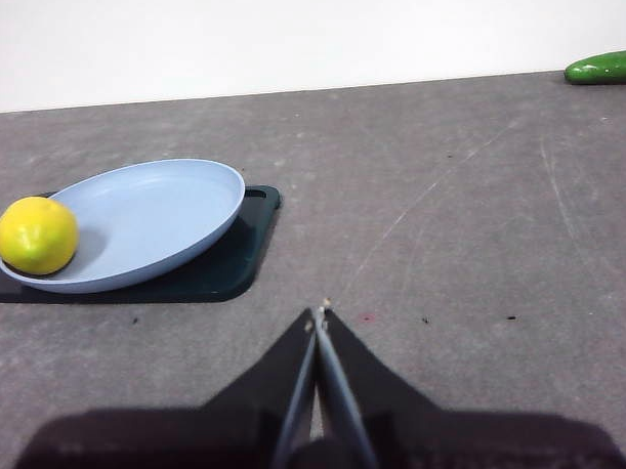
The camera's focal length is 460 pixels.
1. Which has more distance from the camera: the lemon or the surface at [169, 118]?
The surface at [169, 118]
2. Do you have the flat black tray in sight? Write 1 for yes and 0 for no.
1
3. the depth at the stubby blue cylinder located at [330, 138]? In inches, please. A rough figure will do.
No stubby blue cylinder in this image
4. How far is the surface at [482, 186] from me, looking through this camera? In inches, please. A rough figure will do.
17 inches
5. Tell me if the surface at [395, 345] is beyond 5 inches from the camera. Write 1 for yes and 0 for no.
1
